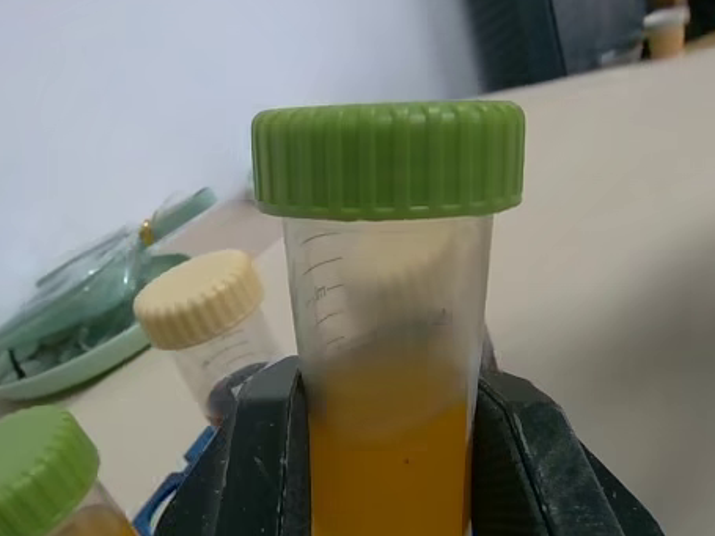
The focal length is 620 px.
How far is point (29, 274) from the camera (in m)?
0.60
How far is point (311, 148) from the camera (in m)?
0.07
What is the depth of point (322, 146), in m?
0.07
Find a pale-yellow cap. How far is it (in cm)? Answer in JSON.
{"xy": [203, 297], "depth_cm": 16.2}
